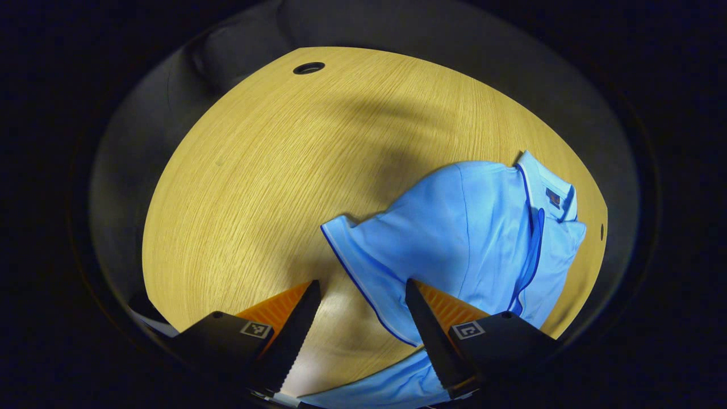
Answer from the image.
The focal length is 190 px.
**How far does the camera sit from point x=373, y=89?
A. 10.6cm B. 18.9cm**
B. 18.9cm

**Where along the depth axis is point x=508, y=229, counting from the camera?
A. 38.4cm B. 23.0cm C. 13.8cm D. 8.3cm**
C. 13.8cm

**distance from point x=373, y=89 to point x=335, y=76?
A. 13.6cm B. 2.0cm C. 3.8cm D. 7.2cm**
D. 7.2cm

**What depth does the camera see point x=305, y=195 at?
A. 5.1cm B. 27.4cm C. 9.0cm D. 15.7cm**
D. 15.7cm

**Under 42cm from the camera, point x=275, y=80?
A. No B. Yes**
B. Yes

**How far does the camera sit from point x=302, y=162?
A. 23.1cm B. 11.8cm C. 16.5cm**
C. 16.5cm

